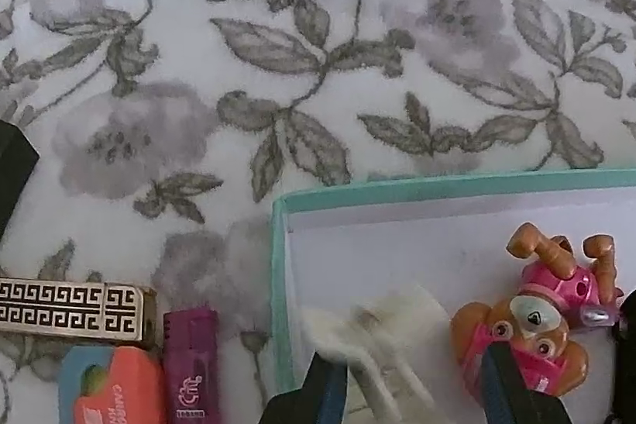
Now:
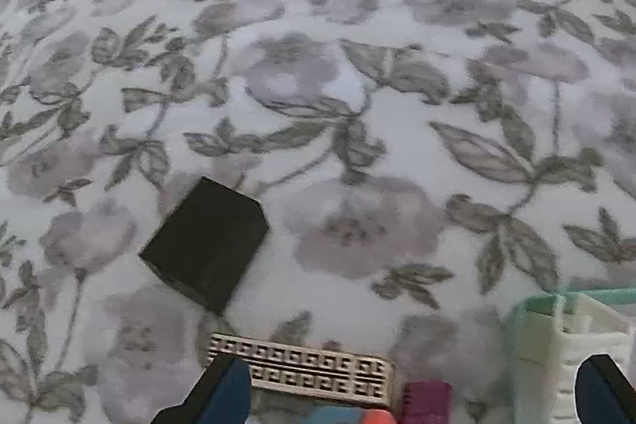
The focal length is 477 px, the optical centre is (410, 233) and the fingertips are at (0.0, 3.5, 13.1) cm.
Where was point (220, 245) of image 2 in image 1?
out of view
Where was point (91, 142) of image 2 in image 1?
out of view
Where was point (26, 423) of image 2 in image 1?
out of view
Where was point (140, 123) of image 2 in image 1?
out of view
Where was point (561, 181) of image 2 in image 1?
[357, 67]
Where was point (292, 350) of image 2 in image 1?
[46, 286]
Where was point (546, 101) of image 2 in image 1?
out of view
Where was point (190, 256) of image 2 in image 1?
out of view
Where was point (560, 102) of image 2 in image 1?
out of view
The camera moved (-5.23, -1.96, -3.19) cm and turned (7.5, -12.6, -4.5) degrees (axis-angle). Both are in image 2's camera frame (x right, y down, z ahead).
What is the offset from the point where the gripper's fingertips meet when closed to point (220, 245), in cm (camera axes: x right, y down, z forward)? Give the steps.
In image 1: out of view, so can't triangulate
Estimated depth ≈ 19.4 cm
Right of the camera ≈ -8.2 cm
Down from the camera ≈ 0.5 cm
Offset = (right, down, depth) - fingertips = (-8.2, 0.5, 19.4) - (0.0, 3.5, 13.1) = (-8.2, -3.0, 6.3) cm
Is that point where the fingertips would close? no
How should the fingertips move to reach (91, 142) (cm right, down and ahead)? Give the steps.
In image 1: out of view, so can't triangulate
Estimated depth ≈ 23.6 cm
Right of the camera ≈ -19.1 cm
Down from the camera ≈ -5.5 cm
Offset = (right, down, depth) - fingertips = (-19.1, -5.5, 23.6) - (0.0, 3.5, 13.1) = (-19.1, -9.0, 10.5) cm
Is that point where the fingertips would close? no
